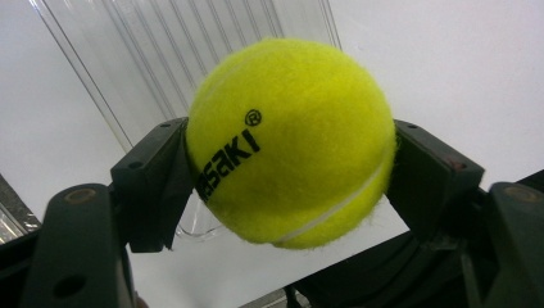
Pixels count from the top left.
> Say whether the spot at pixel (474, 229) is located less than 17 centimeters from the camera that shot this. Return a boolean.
True
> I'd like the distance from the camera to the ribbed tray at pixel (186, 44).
16.9 centimeters
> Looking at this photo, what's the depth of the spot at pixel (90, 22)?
15.6 centimeters
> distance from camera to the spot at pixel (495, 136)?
23.7 centimeters
